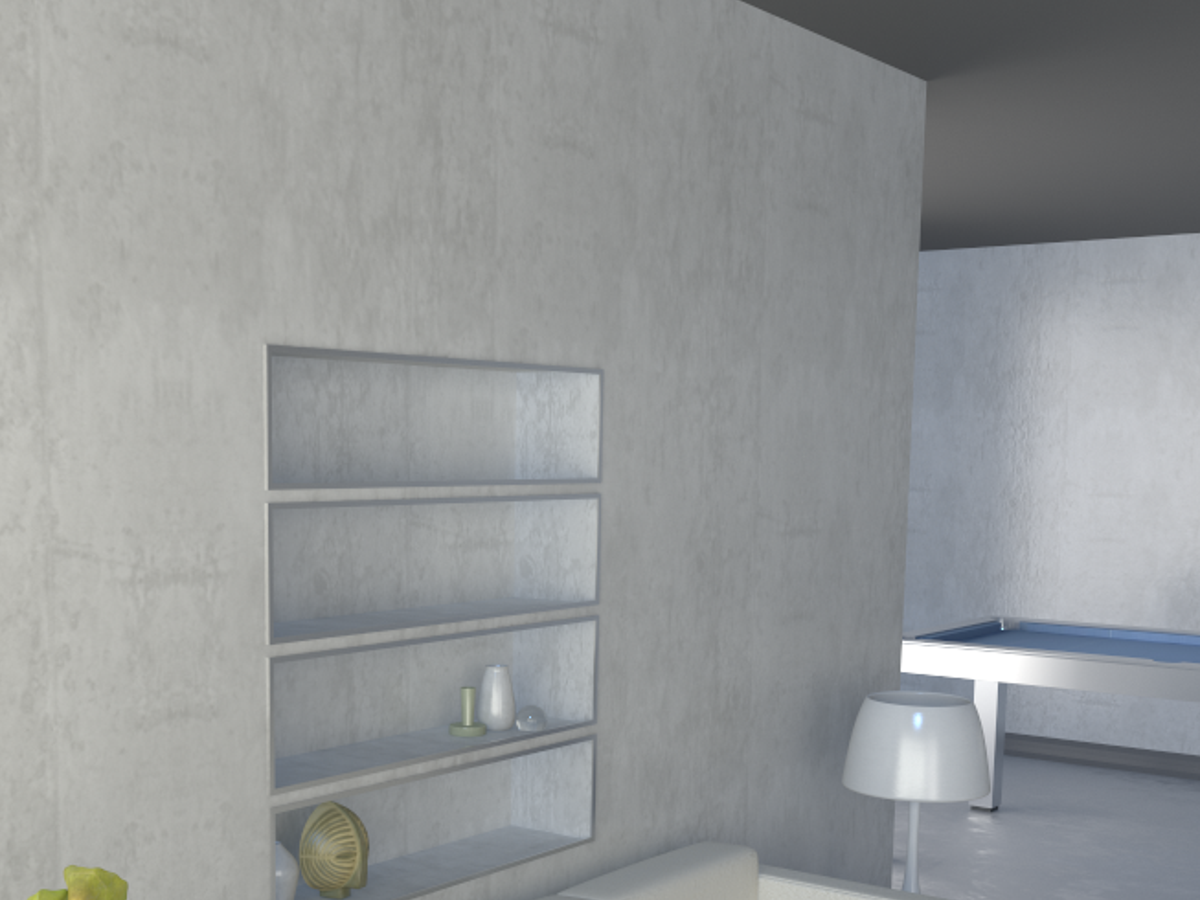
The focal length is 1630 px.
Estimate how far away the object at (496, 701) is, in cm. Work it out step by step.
Endpoints: (496, 663), (496, 731)
True span: about 13.9 cm
Span in the image = 731 - 663 = 68 px
Depth = focal length * true span / span in the image = 1630 * 13.9 / 68 = 333.2 cm
